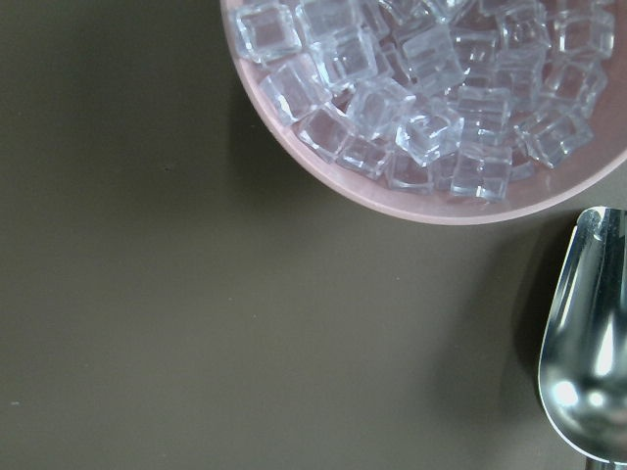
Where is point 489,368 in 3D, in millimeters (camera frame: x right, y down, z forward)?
(118, 91, 306)

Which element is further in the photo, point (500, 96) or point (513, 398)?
point (513, 398)

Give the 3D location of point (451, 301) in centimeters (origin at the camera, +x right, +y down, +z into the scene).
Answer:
(9.0, 4.5, 30.0)

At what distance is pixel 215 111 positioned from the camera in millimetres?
287

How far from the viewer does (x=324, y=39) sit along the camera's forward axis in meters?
0.206

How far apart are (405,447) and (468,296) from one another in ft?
0.384

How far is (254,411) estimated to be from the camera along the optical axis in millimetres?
317

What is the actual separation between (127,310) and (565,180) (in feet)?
0.894

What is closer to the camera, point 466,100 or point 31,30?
point 466,100

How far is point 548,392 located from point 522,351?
40 mm

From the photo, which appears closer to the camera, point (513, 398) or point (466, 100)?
point (466, 100)

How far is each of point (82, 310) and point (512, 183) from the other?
0.280 meters

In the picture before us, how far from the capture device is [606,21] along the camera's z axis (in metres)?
0.216

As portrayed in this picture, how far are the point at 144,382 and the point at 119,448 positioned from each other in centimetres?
5.6

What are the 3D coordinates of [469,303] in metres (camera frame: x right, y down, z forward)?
(0.102, 0.046, 0.299)

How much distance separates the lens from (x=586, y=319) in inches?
11.05

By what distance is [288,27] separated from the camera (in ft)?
0.657

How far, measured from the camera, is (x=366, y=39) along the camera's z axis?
211 millimetres

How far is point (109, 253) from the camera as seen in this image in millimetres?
303

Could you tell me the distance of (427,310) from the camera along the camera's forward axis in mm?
301

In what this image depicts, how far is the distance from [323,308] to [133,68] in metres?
0.197
